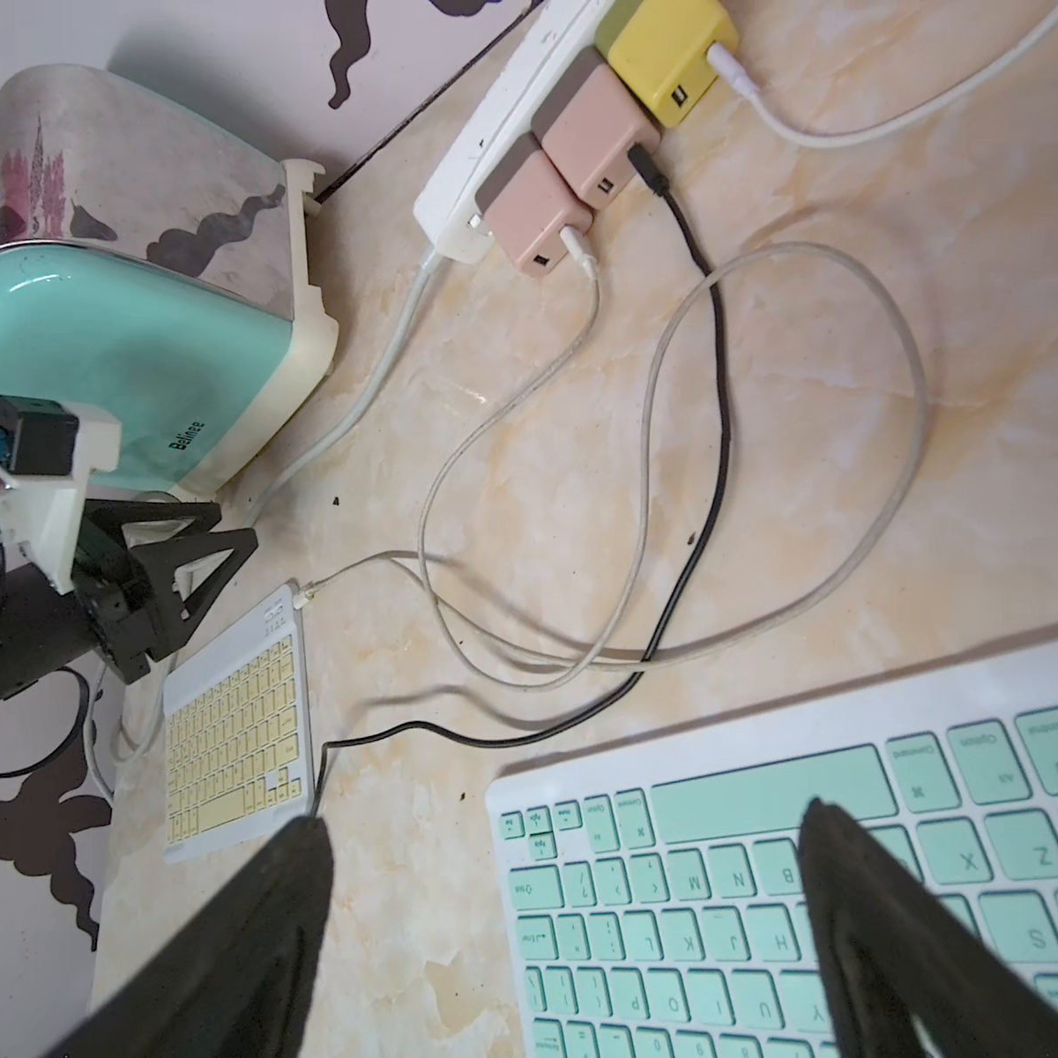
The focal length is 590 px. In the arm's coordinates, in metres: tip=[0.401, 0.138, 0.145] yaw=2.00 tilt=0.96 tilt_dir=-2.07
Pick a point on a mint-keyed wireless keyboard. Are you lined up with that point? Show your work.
Mint-keyed wireless keyboard: at (1048, 777)
Where the gripper would land, going straight down: (825, 761)
Gap right in the picture ≈ 0.058 m
Gap up in the picture ≈ 0.001 m
Picture right, in the arm's axes = (cos(yaw), sin(yaw)) = (cos(2.00), sin(2.00)) = (-0.416, 0.909)
Picture up, in the arm's axes = (-sin(yaw), cos(yaw)) = (-0.909, -0.416)
Move = gap right × picture right + gap up × picture up = 0.058 × (-0.416, 0.909) + 0.001 × (-0.909, -0.416) = (-0.025, 0.052) m
Target = tip + move = (0.401, 0.138) + (-0.025, 0.052) = (0.376, 0.190) m
Length of the move = √((-0.025)² + 0.052²) = 0.058 m
Lined up (within 0.02 m)? 0.058 ≥ 0.02, so no
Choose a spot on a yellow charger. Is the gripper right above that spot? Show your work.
Yellow charger: at (654, 46)
Where the gripper would land, going straight down: (825, 761)
Gap right in the picture ≈ -0.030 m
Gap up in the picture ≈ 0.263 m
Picture right, in the arm's axes = (cos(yaw), sin(yaw)) = (cos(2.00), sin(2.00)) = (-0.416, 0.909)
Picture up, in the arm's axes = (-sin(yaw), cos(yaw)) = (-0.909, -0.416)
Move = gap right × picture right + gap up × picture up = -0.030 × (-0.416, 0.909) + 0.263 × (-0.909, -0.416) = (-0.227, -0.137) m
Target = tip + move = (0.401, 0.138) + (-0.227, -0.137) = (0.174, 0.001) m
Length of the move = √((-0.227)² + (-0.137)²) = 0.265 m
Lined up (within 0.02 m)? 0.265 ≥ 0.02, so no
